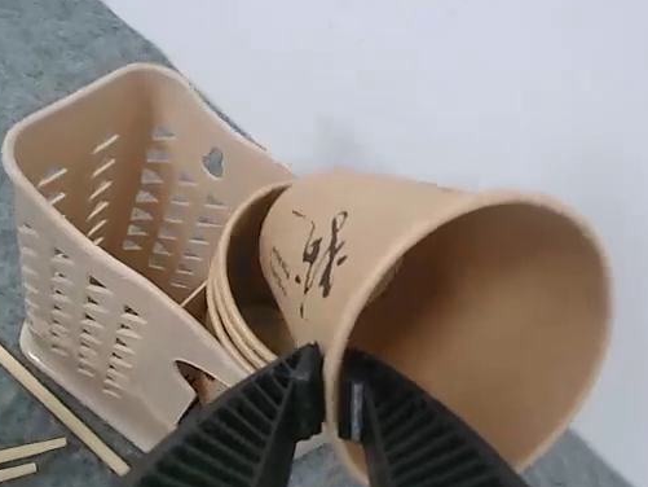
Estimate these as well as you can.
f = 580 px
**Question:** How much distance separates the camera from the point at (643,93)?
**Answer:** Roughly 0.28 m

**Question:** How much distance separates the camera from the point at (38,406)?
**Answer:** Roughly 0.30 m

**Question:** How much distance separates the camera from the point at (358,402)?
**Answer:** Roughly 0.11 m

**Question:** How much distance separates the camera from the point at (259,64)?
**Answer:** Roughly 0.40 m

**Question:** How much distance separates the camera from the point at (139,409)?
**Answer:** Roughly 0.29 m

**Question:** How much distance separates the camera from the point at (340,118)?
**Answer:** Roughly 0.40 m

